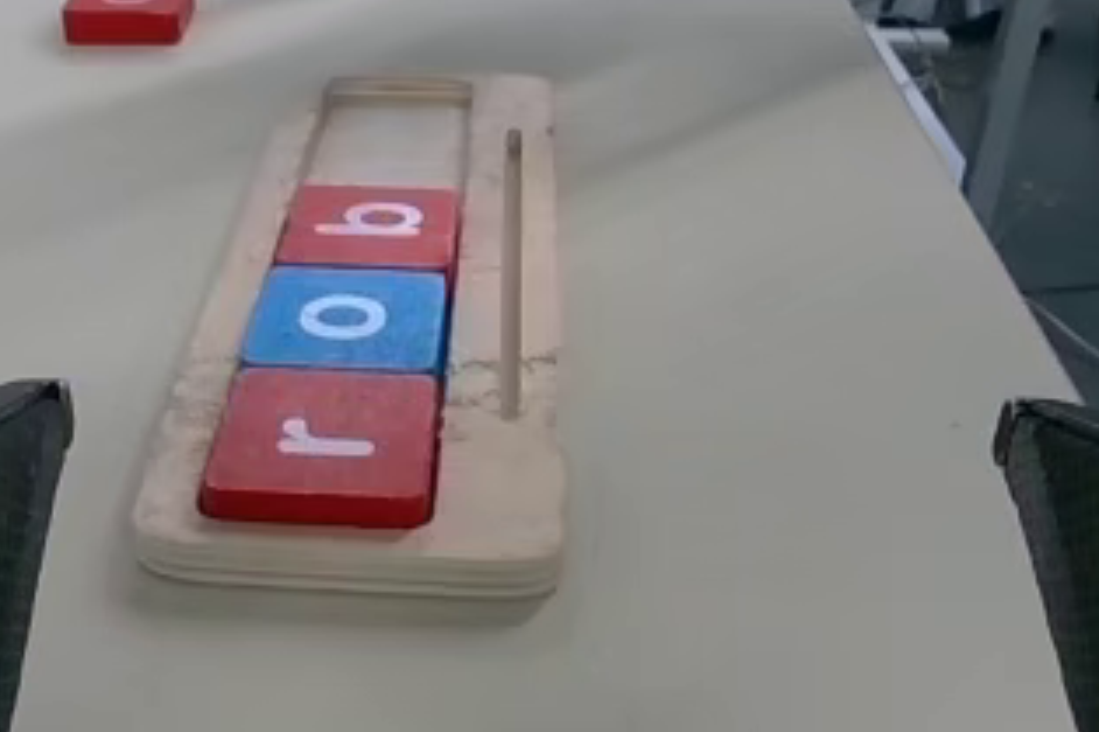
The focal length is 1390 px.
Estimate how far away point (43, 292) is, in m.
0.244
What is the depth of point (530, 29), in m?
0.356
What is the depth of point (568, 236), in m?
0.266
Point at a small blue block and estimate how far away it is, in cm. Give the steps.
Location: (323, 320)
Edges: (255, 315), (444, 323)
Span in pixels = sqrt((444 - 255)^2 + (323 - 315)^2) = 189 px
True span: about 2.9 cm
Distance from the camera = focal length * true span / span in pixels = 1390 * 2.9 / 189 = 21.3 cm
